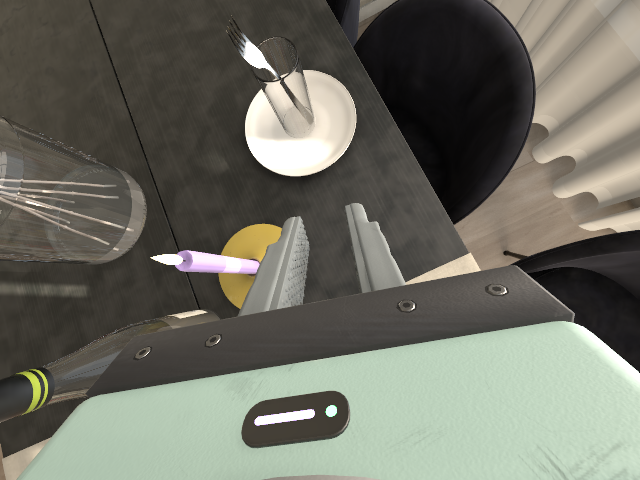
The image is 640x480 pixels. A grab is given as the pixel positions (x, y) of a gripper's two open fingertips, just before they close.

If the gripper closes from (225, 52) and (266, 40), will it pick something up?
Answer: Yes

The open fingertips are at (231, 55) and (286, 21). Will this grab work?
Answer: Yes

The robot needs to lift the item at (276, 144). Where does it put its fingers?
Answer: [[253, 92], [310, 65]]

